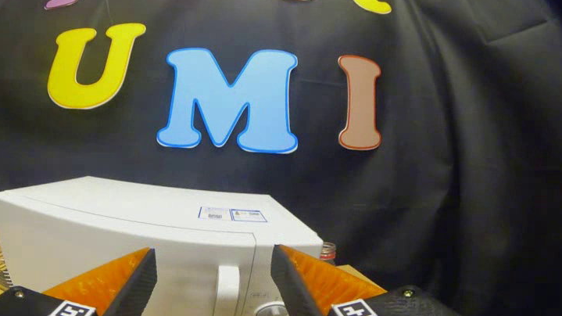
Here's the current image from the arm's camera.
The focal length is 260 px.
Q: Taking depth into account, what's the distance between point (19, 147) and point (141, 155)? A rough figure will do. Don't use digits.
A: four hundred twenty-four millimetres
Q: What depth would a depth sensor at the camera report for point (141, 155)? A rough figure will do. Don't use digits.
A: five hundred sixty-two millimetres
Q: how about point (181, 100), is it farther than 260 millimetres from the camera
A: yes
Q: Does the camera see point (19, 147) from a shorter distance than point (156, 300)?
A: no
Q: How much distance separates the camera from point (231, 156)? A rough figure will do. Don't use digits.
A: six hundred eleven millimetres
